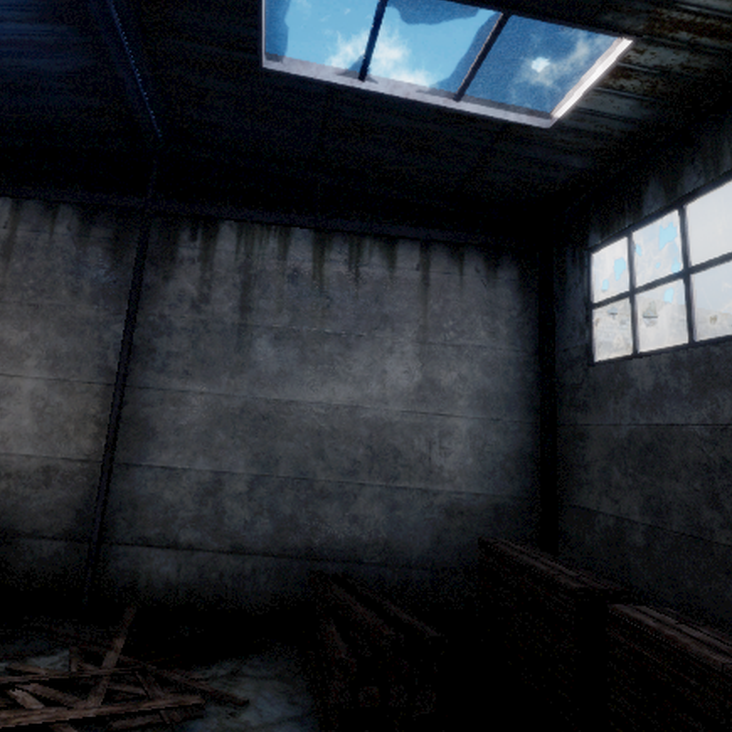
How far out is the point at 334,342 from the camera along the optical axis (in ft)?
33.5

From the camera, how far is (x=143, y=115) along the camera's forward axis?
8.60m

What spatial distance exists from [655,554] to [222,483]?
21.5 feet

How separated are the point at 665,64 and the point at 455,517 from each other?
7591 millimetres

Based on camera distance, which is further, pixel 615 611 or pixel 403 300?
pixel 403 300

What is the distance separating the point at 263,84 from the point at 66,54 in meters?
3.05

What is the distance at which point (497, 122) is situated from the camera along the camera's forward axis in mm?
8099

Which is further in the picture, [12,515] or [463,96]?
[12,515]

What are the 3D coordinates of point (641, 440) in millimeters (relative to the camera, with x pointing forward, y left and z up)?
(8367, -3840, -982)

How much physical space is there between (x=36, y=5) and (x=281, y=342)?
642 cm

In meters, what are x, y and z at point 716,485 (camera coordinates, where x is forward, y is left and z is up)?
(7.09, -4.04, -1.34)

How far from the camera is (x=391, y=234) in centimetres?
1049

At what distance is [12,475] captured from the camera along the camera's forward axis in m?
8.93

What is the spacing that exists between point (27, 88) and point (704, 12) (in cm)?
951

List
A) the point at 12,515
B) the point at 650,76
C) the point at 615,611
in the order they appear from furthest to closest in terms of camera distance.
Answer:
1. the point at 12,515
2. the point at 650,76
3. the point at 615,611

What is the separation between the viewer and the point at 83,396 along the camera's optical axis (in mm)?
9267

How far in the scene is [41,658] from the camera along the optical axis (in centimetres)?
740

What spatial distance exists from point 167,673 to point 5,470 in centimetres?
453

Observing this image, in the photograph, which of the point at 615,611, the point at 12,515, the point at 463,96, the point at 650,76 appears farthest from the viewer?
the point at 12,515

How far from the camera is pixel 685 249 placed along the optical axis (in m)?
7.72

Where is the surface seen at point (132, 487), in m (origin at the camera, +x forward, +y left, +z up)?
(9.29, 4.14, -2.09)

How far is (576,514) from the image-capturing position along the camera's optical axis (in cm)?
990

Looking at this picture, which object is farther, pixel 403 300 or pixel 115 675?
pixel 403 300
